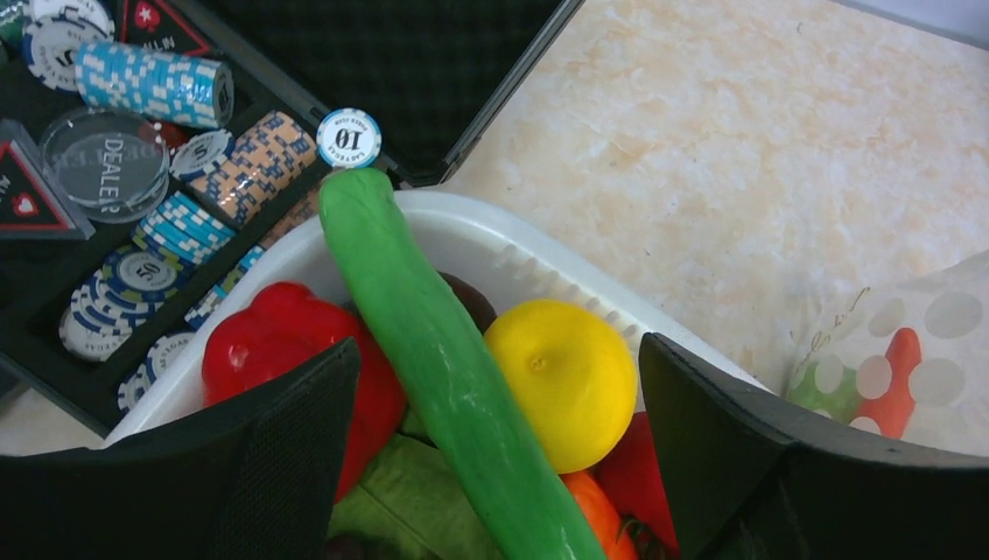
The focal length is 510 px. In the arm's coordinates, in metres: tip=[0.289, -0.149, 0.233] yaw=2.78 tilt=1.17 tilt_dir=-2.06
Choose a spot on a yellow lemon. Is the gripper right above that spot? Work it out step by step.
Yellow lemon: pixel (561, 355)
Going straight down, the gripper lands at: (475, 359)
Gap right in the picture ≈ 0.039 m
Gap up in the picture ≈ 0.005 m
Picture right, in the arm's axes = (cos(yaw), sin(yaw)) = (cos(2.78), sin(2.78)) = (-0.935, 0.354)
Picture up, in the arm's axes = (-sin(yaw), cos(yaw)) = (-0.354, -0.935)
Move = gap right × picture right + gap up × picture up = 0.039 × (-0.935, 0.354) + 0.005 × (-0.354, -0.935) = (-0.038, 0.009) m
Goal = tip + move = (0.289, -0.149) + (-0.038, 0.009) = (0.251, -0.140) m
Length of the move = √((-0.038)² + 0.009²) = 0.039 m
Lined up (within 0.02 m)? 0.039 ≥ 0.02, so no
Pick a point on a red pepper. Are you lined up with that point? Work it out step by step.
Red pepper: pixel (289, 326)
Going straight down, the gripper lands at: (475, 359)
Gap right in the picture ≈ -0.064 m
Gap up in the picture ≈ 0.011 m
Picture right, in the arm's axes = (cos(yaw), sin(yaw)) = (cos(2.78), sin(2.78)) = (-0.935, 0.354)
Picture up, in the arm's axes = (-sin(yaw), cos(yaw)) = (-0.354, -0.935)
Move = gap right × picture right + gap up × picture up = -0.064 × (-0.935, 0.354) + 0.011 × (-0.354, -0.935) = (0.056, -0.033) m
Goal = tip + move = (0.289, -0.149) + (0.056, -0.033) = (0.345, -0.182) m
Length of the move = √(0.056² + (-0.033)²) = 0.065 m
Lined up (within 0.02 m)? 0.065 ≥ 0.02, so no
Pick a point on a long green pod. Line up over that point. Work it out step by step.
Long green pod: pixel (416, 317)
Going straight down, the gripper lands at: (475, 359)
Gap right in the picture ≈ -0.021 m
Gap up in the picture ≈ 0.014 m
Picture right, in the arm's axes = (cos(yaw), sin(yaw)) = (cos(2.78), sin(2.78)) = (-0.935, 0.354)
Picture up, in the arm's axes = (-sin(yaw), cos(yaw)) = (-0.354, -0.935)
Move = gap right × picture right + gap up × picture up = -0.021 × (-0.935, 0.354) + 0.014 × (-0.354, -0.935) = (0.015, -0.021) m
Goal = tip + move = (0.289, -0.149) + (0.015, -0.021) = (0.304, -0.170) m
Length of the move = √(0.015² + (-0.021)²) = 0.026 m
Lined up to begin with (within 0.02 m)? 0.026 ≥ 0.02, so no
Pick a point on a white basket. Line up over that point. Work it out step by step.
White basket: pixel (482, 245)
Going straight down, the gripper lands at: (475, 359)
Gap right in the picture ≈ 0.012 m
Gap up in the picture ≈ 0.058 m
Picture right, in the arm's axes = (cos(yaw), sin(yaw)) = (cos(2.78), sin(2.78)) = (-0.935, 0.354)
Picture up, in the arm's axes = (-sin(yaw), cos(yaw)) = (-0.354, -0.935)
Move = gap right × picture right + gap up × picture up = 0.012 × (-0.935, 0.354) + 0.058 × (-0.354, -0.935) = (-0.032, -0.050) m
Goal = tip + move = (0.289, -0.149) + (-0.032, -0.050) = (0.257, -0.199) m
Length of the move = √((-0.032)² + (-0.050)²) = 0.059 m
Lined up to begin with (within 0.02 m)? 0.059 ≥ 0.02, so no
